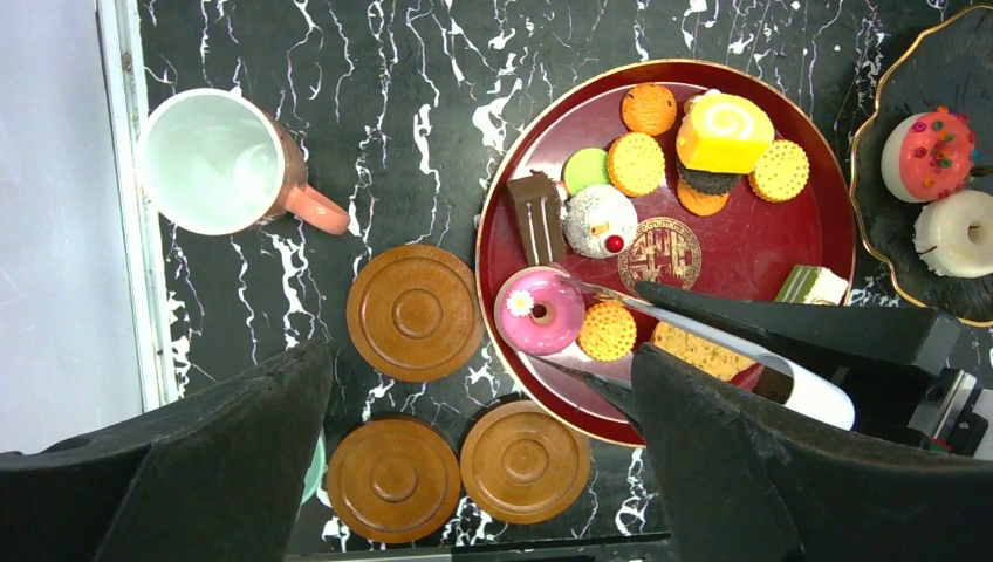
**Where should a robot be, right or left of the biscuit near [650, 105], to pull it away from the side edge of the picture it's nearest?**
left

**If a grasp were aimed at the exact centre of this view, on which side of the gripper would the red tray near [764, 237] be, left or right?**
right

